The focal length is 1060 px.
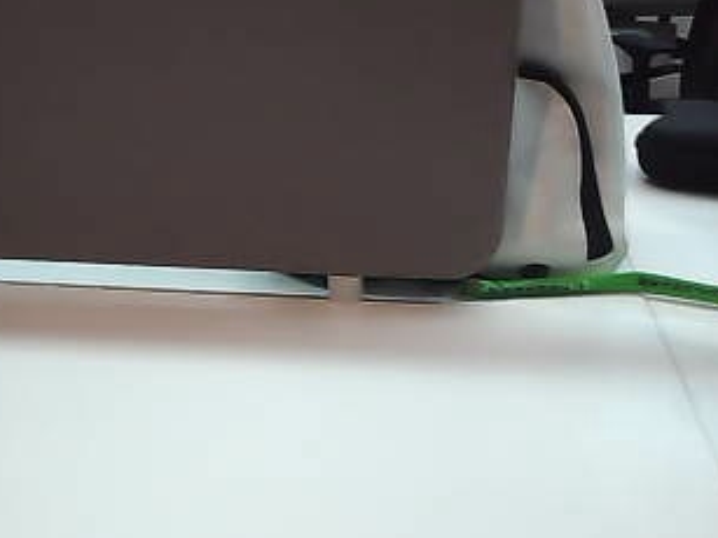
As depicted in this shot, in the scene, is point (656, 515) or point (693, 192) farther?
point (693, 192)

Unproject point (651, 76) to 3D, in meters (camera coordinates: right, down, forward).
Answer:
(0.884, -0.582, 3.454)

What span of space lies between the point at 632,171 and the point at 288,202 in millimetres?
501

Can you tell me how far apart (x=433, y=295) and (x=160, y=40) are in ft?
0.810

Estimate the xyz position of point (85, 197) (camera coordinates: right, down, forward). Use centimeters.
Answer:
(-18.4, -4.9, 70.9)

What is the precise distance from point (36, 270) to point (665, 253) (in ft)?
1.552

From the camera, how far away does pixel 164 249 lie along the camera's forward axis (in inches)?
28.20

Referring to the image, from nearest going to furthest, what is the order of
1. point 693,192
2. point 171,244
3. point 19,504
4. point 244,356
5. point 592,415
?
point 19,504 < point 592,415 < point 244,356 < point 171,244 < point 693,192

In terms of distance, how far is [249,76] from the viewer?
2.205 ft

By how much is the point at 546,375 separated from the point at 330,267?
0.170 m

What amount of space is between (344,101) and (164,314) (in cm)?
17.9

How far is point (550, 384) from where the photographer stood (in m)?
0.602

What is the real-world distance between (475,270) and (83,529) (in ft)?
1.133

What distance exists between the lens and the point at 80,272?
0.767m

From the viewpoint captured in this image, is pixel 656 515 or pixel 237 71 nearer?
pixel 656 515

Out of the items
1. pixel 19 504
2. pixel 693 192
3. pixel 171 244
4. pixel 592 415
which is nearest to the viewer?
pixel 19 504

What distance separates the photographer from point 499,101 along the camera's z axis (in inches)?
26.26

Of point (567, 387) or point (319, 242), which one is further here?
point (319, 242)

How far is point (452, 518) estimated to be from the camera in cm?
46.4

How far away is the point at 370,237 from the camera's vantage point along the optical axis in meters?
0.702

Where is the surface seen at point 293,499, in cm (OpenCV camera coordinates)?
(-2.9, 10.4, 47.5)

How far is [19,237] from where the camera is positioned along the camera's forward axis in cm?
72.3

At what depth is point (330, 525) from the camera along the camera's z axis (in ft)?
1.490
